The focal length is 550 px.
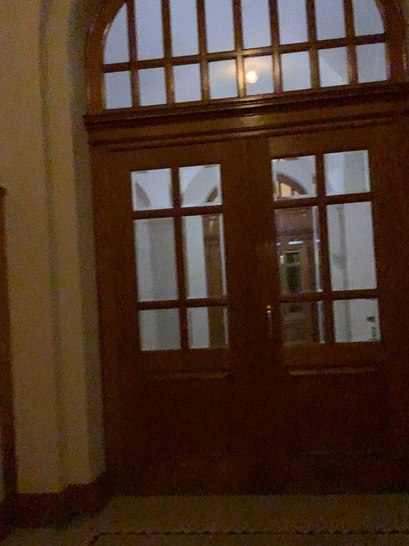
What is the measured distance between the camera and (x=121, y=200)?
4190mm

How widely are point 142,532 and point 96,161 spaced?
2615mm

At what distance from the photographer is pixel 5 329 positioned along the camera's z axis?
365 centimetres

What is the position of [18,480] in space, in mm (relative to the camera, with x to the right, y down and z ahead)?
(-1215, 1351, 3557)

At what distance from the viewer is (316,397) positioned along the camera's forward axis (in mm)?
3984

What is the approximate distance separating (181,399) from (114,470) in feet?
2.39

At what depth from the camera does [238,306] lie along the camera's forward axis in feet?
13.3

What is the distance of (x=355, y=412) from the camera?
3.95m

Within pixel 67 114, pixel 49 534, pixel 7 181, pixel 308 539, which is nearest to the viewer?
pixel 308 539

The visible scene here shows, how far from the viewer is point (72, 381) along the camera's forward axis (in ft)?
12.4

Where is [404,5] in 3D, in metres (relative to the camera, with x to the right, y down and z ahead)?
(1.32, -1.76, 3.70)

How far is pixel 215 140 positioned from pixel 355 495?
273 centimetres

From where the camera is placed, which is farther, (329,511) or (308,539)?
(329,511)

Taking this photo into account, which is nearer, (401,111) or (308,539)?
(308,539)

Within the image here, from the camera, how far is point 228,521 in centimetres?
351

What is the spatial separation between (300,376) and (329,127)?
1820 millimetres

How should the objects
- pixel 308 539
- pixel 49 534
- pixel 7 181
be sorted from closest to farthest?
pixel 308 539, pixel 49 534, pixel 7 181

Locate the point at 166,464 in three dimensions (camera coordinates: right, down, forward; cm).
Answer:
(-29, 142, 406)

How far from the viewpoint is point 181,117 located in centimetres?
413

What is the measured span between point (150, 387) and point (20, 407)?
955 mm

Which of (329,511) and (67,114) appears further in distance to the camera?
(67,114)

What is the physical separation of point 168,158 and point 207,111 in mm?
446

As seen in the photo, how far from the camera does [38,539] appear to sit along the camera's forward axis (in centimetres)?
337
